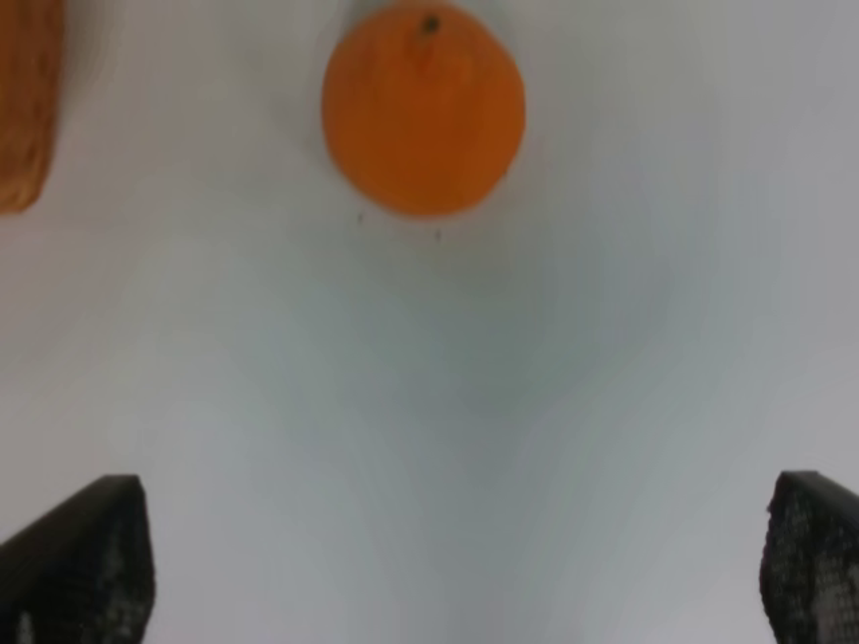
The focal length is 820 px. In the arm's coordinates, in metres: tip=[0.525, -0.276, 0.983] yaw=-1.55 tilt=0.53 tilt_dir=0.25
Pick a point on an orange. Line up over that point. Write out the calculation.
Orange: at (422, 90)
Spot straight below the gripper: (492, 456)
Offset right in the picture ≈ -0.022 m
Offset up in the picture ≈ 0.137 m
Picture right, in the arm's axes = (cos(yaw), sin(yaw)) = (cos(-1.55), sin(-1.55)) = (0.021, -1.000)
Picture up, in the arm's axes = (-sin(yaw), cos(yaw)) = (1.000, 0.021)
Move = offset right × picture right + offset up × picture up = -0.022 × (0.021, -1.000) + 0.137 × (1.000, 0.021) = (0.137, 0.025) m
New position = tip + move = (0.525, -0.276) + (0.137, 0.025) = (0.662, -0.251) m
Length of the move = √(0.137² + 0.025²) = 0.139 m
Lined up before the move (within 0.02 m)? 0.139 ≥ 0.02, so no
